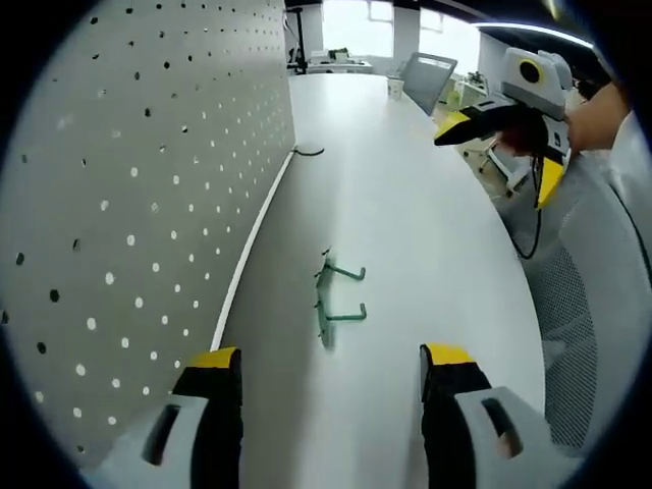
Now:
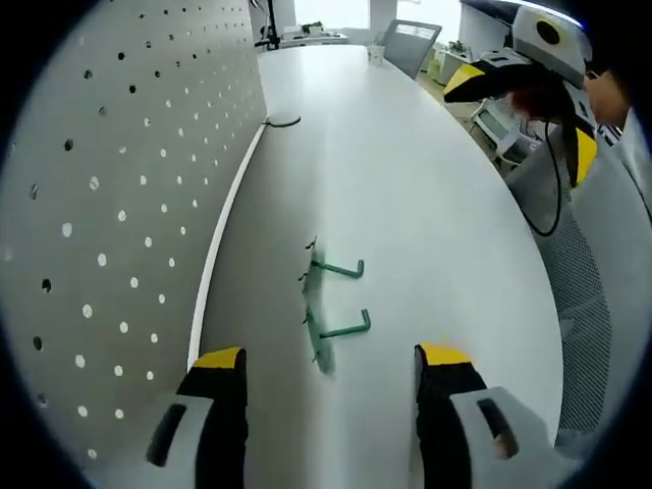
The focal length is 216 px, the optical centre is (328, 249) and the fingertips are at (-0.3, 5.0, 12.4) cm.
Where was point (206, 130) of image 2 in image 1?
[235, 145]
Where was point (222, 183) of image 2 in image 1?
[249, 201]
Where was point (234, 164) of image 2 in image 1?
[263, 185]
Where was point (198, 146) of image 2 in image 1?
[226, 158]
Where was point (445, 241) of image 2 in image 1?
[436, 259]
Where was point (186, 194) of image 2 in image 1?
[212, 199]
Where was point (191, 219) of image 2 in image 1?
[213, 223]
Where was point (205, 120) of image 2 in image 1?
[234, 135]
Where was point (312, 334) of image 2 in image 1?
[320, 316]
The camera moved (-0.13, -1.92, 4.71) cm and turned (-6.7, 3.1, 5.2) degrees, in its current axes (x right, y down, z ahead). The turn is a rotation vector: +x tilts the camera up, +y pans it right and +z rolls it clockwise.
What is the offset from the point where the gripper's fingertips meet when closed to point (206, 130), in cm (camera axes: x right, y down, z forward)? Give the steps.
Match in image 1: (235, 145)
Lens distortion: too large to triangulate
Depth by eye ≈ 14.4 cm
Right of the camera ≈ -10.6 cm
Down from the camera ≈ -10.2 cm
Offset = (right, down, depth) - fingertips = (-10.6, -10.2, 14.4) - (-0.3, 5.0, 12.4) = (-10.3, -15.2, 2.0) cm
Is that point where the fingertips would close? no
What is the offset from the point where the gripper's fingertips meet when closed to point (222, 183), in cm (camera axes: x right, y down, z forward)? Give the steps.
Match in image 1: (249, 201)
Lens distortion: too large to triangulate
Depth by eye ≈ 18.7 cm
Right of the camera ≈ -10.4 cm
Down from the camera ≈ -6.4 cm
Offset = (right, down, depth) - fingertips = (-10.4, -6.4, 18.7) - (-0.3, 5.0, 12.4) = (-10.1, -11.4, 6.3) cm
Is that point where the fingertips would close? no
